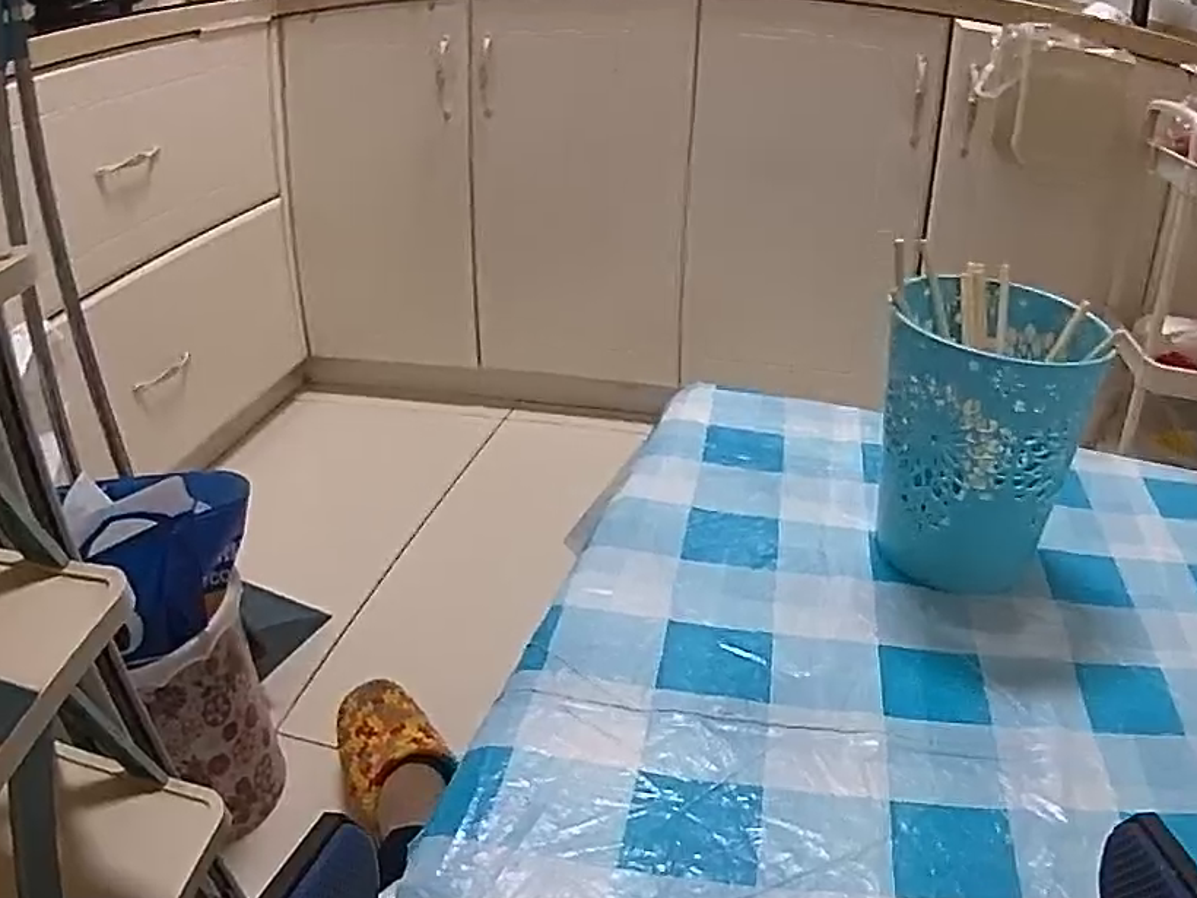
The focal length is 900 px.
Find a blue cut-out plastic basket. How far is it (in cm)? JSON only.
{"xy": [978, 427], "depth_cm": 45.6}
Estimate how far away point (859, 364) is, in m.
1.46
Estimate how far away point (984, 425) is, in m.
0.45
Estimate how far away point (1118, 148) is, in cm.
111.4
